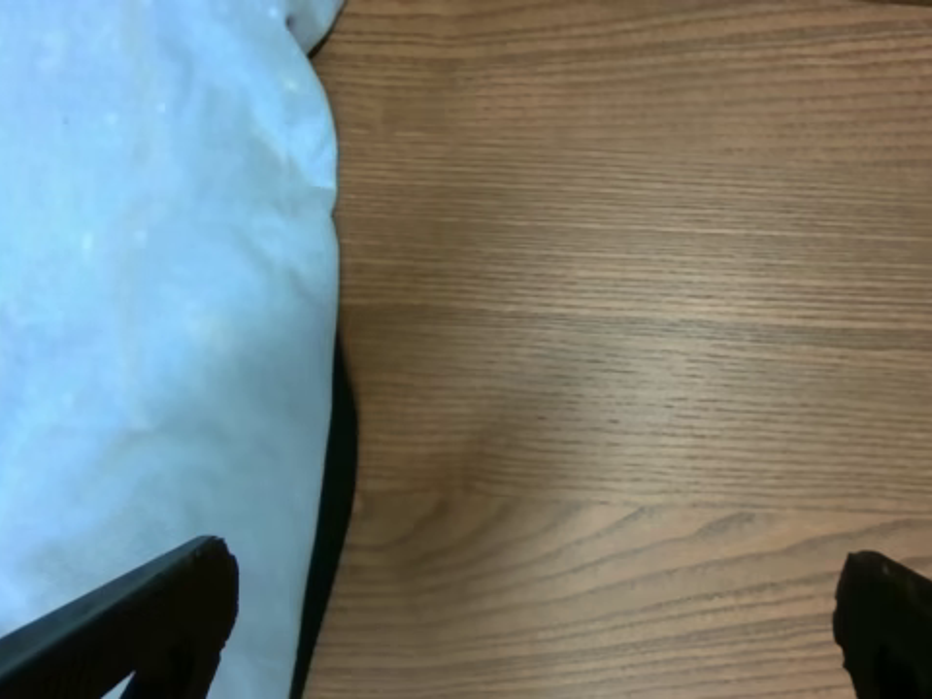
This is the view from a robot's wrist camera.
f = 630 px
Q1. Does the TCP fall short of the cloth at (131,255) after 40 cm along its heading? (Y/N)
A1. N

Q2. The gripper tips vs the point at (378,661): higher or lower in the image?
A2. higher

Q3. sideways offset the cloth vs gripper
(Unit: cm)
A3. 17.4 cm left

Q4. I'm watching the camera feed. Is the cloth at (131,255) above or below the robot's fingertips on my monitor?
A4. above

